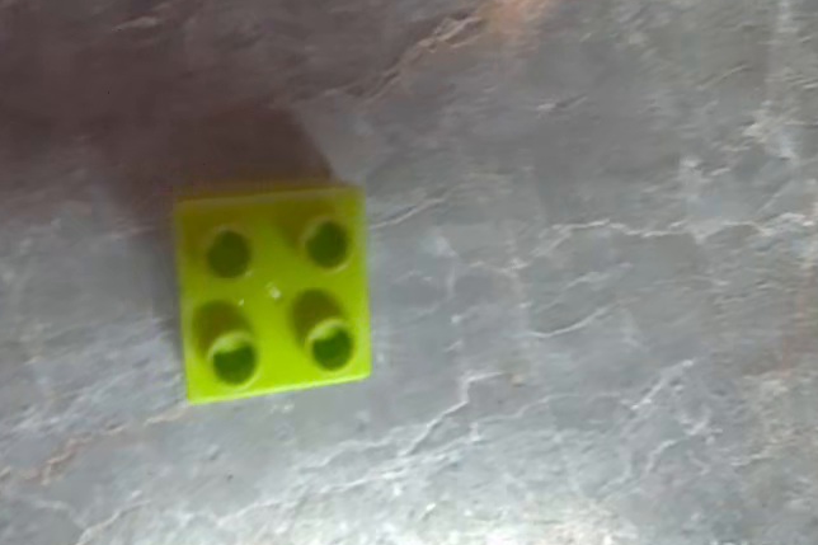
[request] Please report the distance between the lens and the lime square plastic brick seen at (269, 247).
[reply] Approximately 14.0 centimeters.
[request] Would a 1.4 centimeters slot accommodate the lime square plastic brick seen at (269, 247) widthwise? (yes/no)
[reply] No.
